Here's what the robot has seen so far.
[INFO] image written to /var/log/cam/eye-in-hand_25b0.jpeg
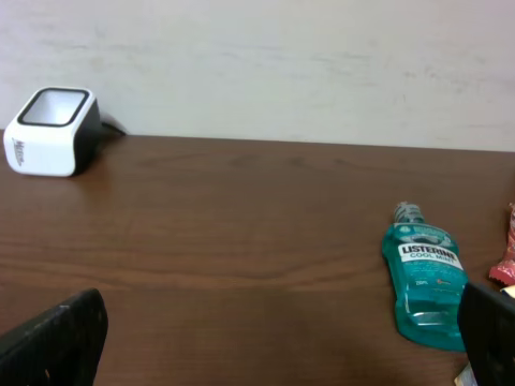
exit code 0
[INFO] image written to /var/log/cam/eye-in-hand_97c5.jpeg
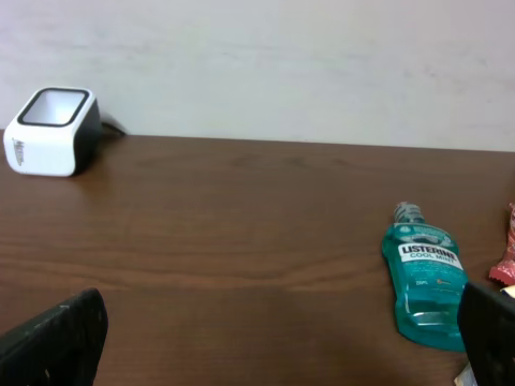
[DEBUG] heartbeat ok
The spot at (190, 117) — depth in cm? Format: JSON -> {"answer_cm": 60.1}
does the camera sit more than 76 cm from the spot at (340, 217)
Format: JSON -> {"answer": false}
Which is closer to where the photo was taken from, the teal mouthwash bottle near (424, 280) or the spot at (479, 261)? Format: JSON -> {"answer": "teal mouthwash bottle near (424, 280)"}
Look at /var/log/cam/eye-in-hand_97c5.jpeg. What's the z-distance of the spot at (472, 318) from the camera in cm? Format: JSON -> {"answer_cm": 8.6}
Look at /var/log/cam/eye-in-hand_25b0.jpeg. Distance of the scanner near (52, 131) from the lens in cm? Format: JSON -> {"answer_cm": 45.6}
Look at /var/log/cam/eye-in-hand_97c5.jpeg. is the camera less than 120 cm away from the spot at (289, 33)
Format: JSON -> {"answer": true}
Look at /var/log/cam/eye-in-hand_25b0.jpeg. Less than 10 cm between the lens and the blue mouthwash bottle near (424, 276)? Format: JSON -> {"answer": false}
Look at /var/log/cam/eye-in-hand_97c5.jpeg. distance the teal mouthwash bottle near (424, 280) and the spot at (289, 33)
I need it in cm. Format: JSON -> {"answer_cm": 41.5}
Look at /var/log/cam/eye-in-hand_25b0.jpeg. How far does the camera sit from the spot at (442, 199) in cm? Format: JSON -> {"answer_cm": 48.0}
